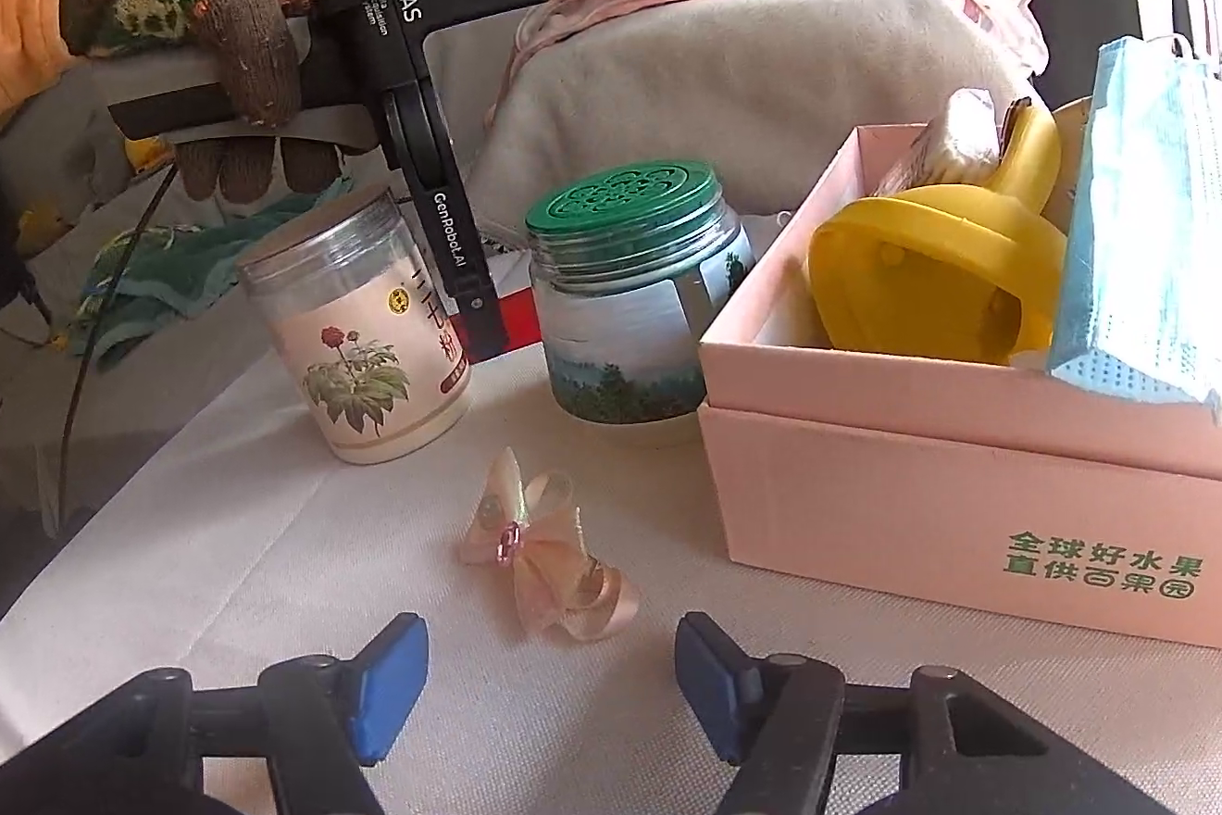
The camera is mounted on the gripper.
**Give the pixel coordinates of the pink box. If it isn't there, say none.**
column 977, row 490

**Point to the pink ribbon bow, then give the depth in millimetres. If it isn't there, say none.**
column 545, row 559, 187 mm

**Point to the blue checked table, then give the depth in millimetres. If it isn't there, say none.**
none

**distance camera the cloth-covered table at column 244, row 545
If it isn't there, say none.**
Approx. 274 mm.

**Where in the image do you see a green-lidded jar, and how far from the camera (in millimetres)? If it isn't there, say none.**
column 633, row 299, 199 mm

